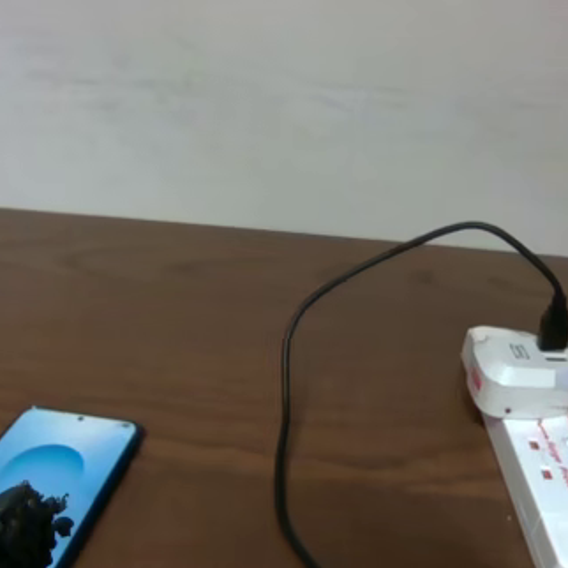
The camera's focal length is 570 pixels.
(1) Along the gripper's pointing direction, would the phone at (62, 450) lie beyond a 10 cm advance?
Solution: Yep
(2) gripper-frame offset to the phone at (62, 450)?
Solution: Left: 14.0 cm / down: 12.8 cm / forward: 18.3 cm
